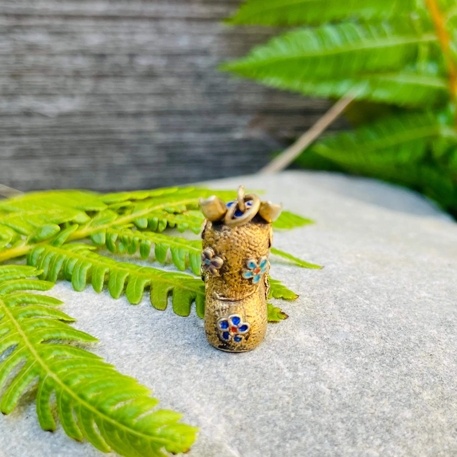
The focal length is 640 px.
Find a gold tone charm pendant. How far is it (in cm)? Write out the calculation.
Location: (237, 269)
Endpoints: (234, 351), (240, 187)
Apparent size = √((240 - 234)² + (351 - 187)²) = 164 px
Actual size ≈ 2.3 cm
Distance from the camera = focal length × actual size / apparent size = 640 × 2.3 / 164 = 9.0 cm
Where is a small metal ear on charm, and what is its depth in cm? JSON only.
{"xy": [213, 208], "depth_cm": 8.7}
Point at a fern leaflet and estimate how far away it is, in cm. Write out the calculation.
Location: (117, 277)
Endpoints: (29, 254), (204, 299)
Apparent size = √((204 - 29)² + (299 - 254)²) = 181 px
Actual size ≈ 2.8 cm
Distance from the camera = focal length × actual size / apparent size = 640 × 2.8 / 181 = 9.9 cm
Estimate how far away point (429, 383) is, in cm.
8.6
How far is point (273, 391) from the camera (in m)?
0.085
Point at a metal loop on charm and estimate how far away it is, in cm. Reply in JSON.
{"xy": [246, 214], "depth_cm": 8.8}
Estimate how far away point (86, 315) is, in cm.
9.7
